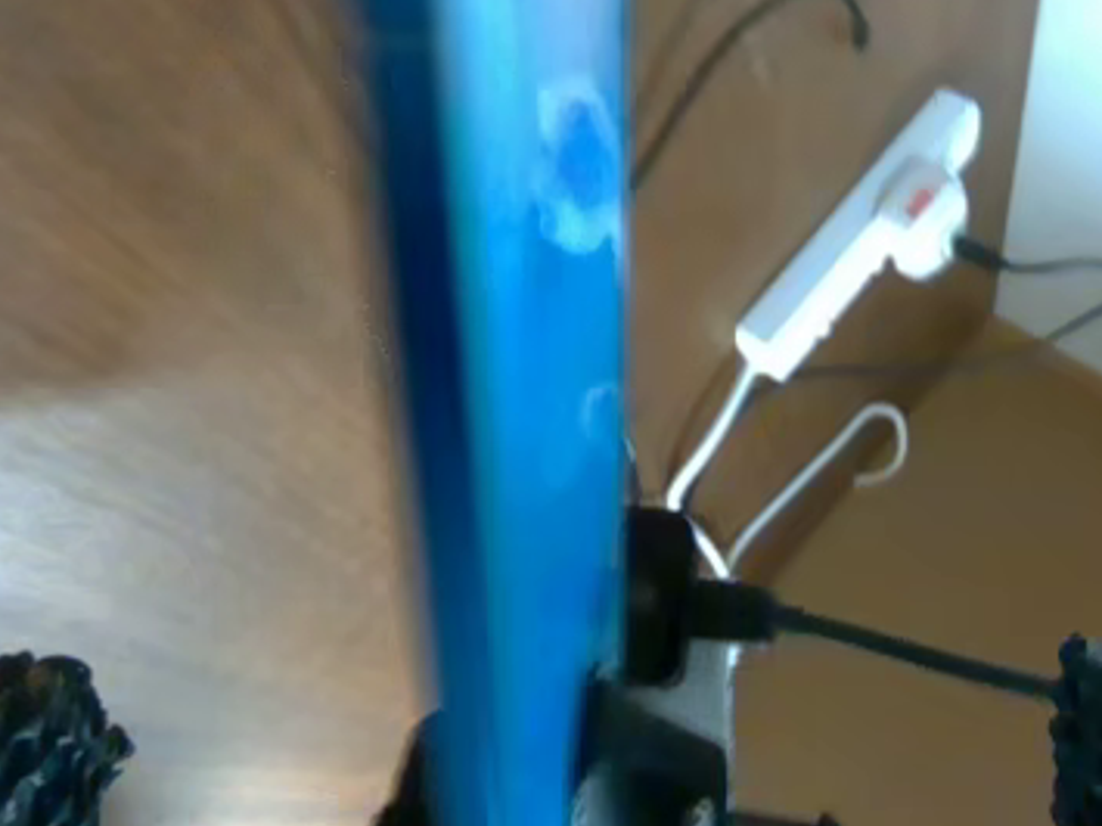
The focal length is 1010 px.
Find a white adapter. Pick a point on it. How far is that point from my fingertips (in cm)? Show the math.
Where the fingertips would meet: at (579, 710), depth ≈ 9.5 cm
White adapter: at (901, 212), depth ≈ 57.6 cm
Forward = object depth − fingertip depth = 57.6 − 9.5 = 48.1 cm
Right of the fingertips ≈ 18.0 cm
Down from the fingertips ≈ -11.4 cm
Distance = √(forward² + right² + down²) = √(48.1² + 18.0² + (-11.4)²) = 52.6 cm
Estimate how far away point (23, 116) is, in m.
0.234
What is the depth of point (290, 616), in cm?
42.3
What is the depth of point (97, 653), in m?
0.351
